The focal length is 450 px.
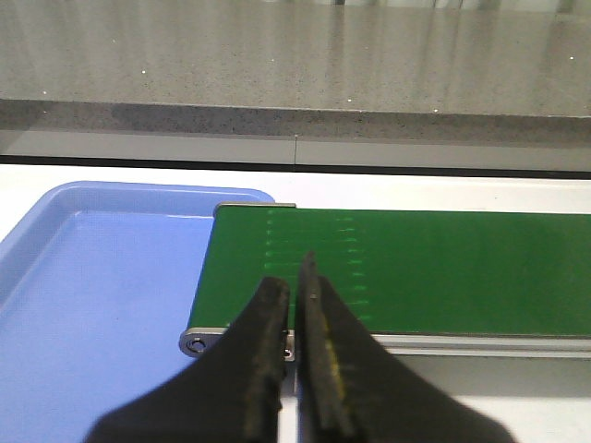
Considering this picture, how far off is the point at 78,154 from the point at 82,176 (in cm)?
3.9

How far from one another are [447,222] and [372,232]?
7.5 centimetres

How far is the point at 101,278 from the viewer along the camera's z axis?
446 mm

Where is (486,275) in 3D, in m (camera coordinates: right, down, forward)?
(0.155, 0.061, 0.372)

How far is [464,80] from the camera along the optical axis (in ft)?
2.206

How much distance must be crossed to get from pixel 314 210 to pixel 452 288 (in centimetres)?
14.6

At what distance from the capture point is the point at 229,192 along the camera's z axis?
0.531 metres

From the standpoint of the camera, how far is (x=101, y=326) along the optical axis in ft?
1.306

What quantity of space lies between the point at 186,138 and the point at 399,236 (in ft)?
1.077

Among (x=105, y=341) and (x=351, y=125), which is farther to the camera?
(x=351, y=125)

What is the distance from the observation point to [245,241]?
0.401 metres

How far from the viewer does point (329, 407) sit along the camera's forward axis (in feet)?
0.216

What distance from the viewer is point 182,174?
615mm

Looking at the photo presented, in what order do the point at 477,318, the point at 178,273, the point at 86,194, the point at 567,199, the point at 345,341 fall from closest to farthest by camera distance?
the point at 345,341 → the point at 477,318 → the point at 178,273 → the point at 86,194 → the point at 567,199

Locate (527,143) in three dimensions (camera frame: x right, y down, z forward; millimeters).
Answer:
(300, -75, 593)

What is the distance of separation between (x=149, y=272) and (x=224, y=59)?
1.319ft

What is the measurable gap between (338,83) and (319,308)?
1.956 ft

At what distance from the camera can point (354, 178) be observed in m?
0.617

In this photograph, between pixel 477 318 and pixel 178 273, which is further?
pixel 178 273

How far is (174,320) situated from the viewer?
40.6 centimetres

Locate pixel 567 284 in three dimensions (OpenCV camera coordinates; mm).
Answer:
(216, 67, 364)

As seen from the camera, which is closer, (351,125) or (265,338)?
(265,338)

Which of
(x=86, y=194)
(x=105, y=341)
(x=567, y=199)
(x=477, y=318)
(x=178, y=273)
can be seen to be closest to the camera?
(x=477, y=318)
